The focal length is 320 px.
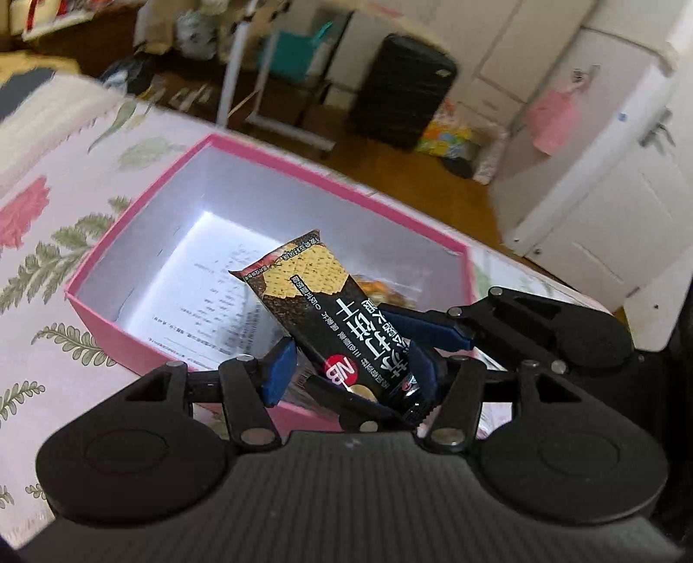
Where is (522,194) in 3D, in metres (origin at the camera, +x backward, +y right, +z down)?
(-1.341, 0.810, -0.342)

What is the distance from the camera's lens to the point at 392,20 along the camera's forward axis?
62.5cm

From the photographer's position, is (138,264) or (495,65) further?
(495,65)

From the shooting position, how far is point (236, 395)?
78mm

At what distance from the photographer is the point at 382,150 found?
1478mm

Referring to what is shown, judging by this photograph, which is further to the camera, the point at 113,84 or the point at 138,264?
the point at 113,84

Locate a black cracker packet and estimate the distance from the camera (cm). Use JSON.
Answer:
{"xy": [321, 303], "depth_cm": 16.7}

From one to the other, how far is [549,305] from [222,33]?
4.930 ft

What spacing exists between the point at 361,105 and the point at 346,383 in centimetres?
146.8

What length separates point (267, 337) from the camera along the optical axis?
0.293 m

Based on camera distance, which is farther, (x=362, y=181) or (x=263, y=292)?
(x=362, y=181)

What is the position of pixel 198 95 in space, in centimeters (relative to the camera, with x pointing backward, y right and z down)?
(-113.1, -65.1, -73.5)

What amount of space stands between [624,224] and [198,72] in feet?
7.014

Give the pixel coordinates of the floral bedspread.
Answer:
(48, 243)

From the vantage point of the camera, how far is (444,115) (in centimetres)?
150.5

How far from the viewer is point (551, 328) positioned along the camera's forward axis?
0.134 m

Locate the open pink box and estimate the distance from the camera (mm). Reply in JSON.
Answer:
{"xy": [179, 224], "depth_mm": 288}

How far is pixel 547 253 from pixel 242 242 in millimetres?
1477

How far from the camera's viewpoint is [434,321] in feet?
0.568

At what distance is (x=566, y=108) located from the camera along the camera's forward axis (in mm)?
1030
